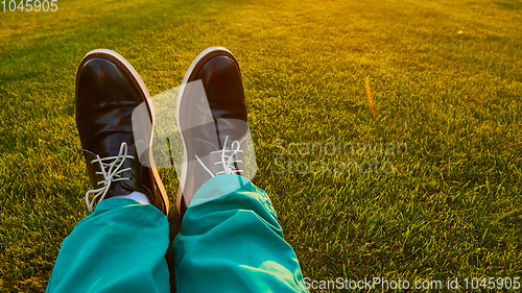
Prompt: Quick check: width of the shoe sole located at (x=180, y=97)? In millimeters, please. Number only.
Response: 120

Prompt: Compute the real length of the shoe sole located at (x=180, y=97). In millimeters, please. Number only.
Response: 272

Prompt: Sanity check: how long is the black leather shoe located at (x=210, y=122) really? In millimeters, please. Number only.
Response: 276

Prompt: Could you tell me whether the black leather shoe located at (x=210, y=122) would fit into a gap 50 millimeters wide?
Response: No

